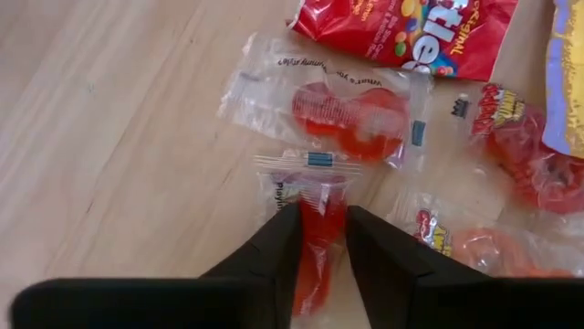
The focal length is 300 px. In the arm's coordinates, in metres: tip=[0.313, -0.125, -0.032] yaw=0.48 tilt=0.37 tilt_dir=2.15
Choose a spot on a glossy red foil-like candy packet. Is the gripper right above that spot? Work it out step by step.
Glossy red foil-like candy packet: pixel (436, 37)
Where the gripper would land: (321, 219)
Offset right in the picture ≈ 0.034 m
Offset up in the picture ≈ 0.059 m
Picture right, in the arm's axes = (cos(yaw), sin(yaw)) = (cos(0.48), sin(0.48)) = (0.887, 0.462)
Picture up, in the arm's axes = (-sin(yaw), cos(yaw)) = (-0.462, 0.887)
Move = offset right × picture right + offset up × picture up = 0.034 × (0.887, 0.462) + 0.059 × (-0.462, 0.887) = (0.003, 0.068) m
Target = tip + move = (0.313, -0.125) + (0.003, 0.068) = (0.316, -0.057) m
Length of the move = √(0.003² + 0.068²) = 0.068 m
Lined up (within 0.02 m)? 0.068 ≥ 0.02, so no
